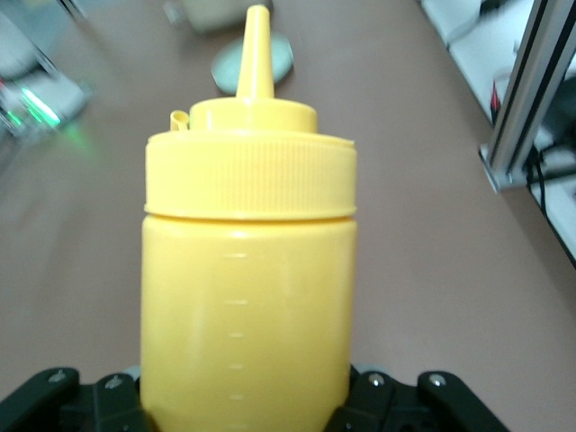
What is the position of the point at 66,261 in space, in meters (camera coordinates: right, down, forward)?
(-0.437, 0.086, 0.673)

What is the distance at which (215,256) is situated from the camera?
3.17 inches

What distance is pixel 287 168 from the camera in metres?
0.080

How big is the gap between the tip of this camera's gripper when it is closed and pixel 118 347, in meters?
0.482

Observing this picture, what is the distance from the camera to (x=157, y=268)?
89mm

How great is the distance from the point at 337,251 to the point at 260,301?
23 mm

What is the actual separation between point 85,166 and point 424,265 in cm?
78.0

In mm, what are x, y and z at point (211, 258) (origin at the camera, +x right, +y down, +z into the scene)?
(-18, 10, 81)

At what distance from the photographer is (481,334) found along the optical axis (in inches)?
16.88

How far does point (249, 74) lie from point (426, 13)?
36.14 inches

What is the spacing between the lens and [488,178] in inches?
21.40

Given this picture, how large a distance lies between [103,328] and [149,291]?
572 millimetres

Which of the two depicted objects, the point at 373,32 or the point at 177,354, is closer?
the point at 177,354

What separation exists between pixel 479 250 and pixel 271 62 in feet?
1.574

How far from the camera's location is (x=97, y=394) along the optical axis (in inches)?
4.01

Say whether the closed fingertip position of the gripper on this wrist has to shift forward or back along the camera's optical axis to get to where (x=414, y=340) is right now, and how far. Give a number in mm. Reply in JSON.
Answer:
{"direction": "forward", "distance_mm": 280}

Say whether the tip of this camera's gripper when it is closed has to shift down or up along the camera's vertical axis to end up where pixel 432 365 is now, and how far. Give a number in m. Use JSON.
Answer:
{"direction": "down", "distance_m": 0.122}

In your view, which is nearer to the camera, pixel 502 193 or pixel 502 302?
pixel 502 302

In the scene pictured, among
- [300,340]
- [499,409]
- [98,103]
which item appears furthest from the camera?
[98,103]

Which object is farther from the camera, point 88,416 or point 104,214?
point 104,214

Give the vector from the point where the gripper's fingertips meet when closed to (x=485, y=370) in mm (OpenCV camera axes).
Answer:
(241, 121, 243)

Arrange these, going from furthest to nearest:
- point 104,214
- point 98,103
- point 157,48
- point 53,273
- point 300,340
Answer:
point 157,48 → point 98,103 → point 104,214 → point 53,273 → point 300,340

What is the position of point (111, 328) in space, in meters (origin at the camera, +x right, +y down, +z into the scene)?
(-0.293, 0.182, 0.565)

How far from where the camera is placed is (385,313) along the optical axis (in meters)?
0.471

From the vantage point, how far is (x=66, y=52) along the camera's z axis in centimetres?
123.4

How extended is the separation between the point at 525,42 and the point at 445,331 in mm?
347

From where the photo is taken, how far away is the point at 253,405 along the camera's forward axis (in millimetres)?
84
